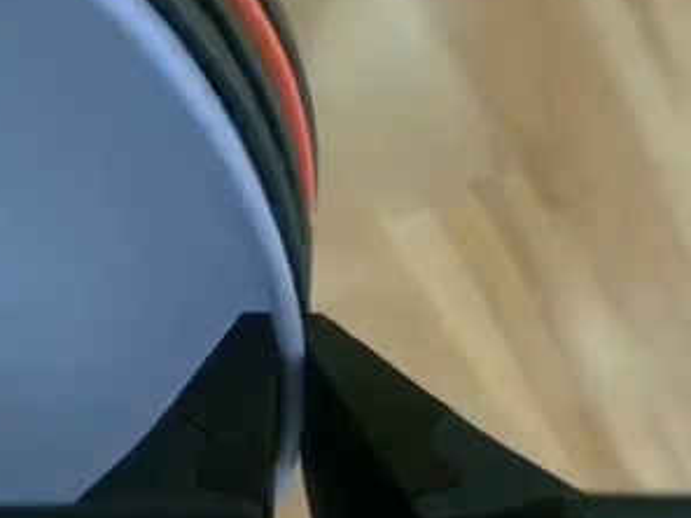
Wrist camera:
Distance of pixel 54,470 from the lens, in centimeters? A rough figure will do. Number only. 13
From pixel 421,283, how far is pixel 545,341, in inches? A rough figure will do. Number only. 2
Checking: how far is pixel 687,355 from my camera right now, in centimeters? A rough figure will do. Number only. 27
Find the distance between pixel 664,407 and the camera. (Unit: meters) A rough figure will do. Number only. 0.28
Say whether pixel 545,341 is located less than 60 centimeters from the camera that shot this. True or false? true
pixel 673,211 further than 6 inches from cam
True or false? true
